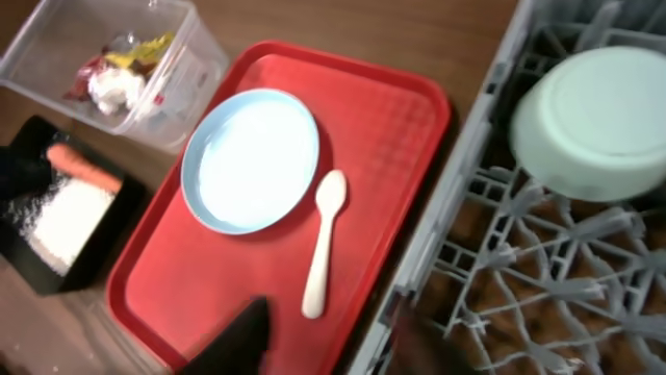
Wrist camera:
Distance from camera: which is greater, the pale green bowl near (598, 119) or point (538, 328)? point (538, 328)
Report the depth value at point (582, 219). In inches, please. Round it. 12 inches
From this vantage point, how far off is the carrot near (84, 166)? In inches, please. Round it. 19 inches
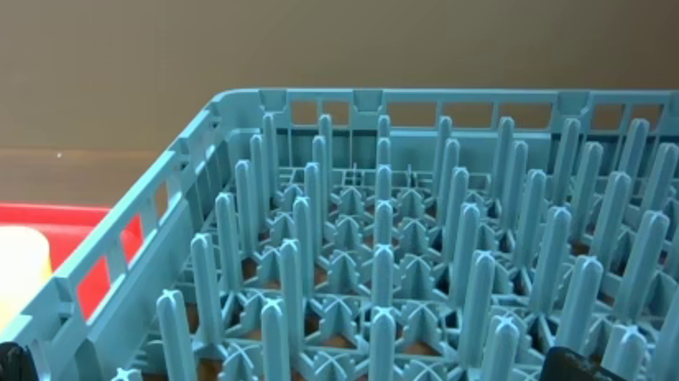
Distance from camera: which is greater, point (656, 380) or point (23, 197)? point (23, 197)
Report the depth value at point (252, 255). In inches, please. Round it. 17 inches
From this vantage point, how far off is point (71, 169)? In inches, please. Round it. 24 inches
